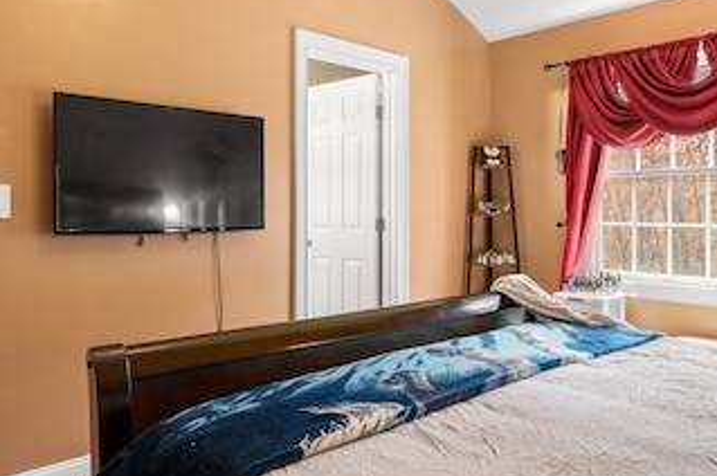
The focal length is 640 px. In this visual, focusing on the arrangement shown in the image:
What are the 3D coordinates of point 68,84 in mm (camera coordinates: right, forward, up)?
(-1177, 2607, 625)

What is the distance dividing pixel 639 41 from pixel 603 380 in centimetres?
276

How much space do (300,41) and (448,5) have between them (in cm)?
140

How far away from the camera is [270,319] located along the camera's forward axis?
132 inches

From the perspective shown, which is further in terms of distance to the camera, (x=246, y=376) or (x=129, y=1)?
(x=129, y=1)

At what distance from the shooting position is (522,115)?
4437mm

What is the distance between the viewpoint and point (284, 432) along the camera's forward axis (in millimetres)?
1291

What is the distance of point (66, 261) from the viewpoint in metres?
2.64

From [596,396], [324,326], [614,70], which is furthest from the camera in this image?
[614,70]

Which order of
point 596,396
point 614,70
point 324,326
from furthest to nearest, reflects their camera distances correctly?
1. point 614,70
2. point 324,326
3. point 596,396

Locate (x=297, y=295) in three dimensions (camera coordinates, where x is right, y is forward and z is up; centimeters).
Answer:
(-32, 344, -31)

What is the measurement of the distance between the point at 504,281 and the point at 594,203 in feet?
5.59

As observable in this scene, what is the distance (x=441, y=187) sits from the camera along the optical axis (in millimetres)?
4299

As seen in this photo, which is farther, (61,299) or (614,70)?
(614,70)

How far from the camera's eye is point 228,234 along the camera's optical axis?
3.17m

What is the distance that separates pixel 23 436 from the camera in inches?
100

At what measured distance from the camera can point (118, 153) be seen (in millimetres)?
2678

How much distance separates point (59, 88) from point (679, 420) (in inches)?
96.7

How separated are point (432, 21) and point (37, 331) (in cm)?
301

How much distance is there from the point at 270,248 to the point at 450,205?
151 cm

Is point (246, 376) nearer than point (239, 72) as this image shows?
Yes

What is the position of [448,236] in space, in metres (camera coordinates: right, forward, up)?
(0.61, 4.34, 0.01)

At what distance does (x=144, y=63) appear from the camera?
9.31 feet
